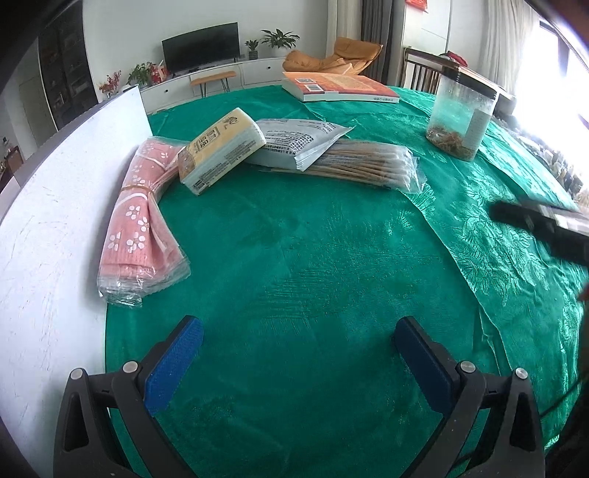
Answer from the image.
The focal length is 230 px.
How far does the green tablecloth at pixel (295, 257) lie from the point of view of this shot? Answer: It's roughly 13.8 centimeters from the lens.
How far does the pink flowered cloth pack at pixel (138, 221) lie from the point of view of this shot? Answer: It's roughly 12.2 centimeters from the lens.
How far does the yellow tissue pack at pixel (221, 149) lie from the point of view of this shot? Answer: It's roughly 15.4 centimeters from the lens.
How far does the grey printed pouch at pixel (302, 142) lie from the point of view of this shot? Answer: It's roughly 17.0 centimeters from the lens.
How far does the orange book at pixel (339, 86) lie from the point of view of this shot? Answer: It's roughly 33.0 centimeters from the lens.
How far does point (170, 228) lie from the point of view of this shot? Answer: It's roughly 15.3 centimeters from the lens.
